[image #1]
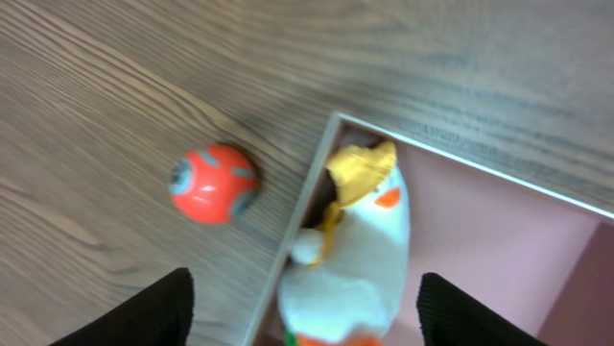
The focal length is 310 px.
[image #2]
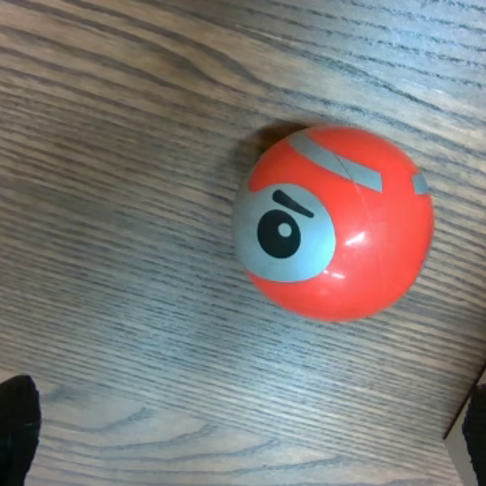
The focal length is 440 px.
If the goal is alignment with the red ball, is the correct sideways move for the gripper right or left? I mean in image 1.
Left.
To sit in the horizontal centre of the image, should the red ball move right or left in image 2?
Left.
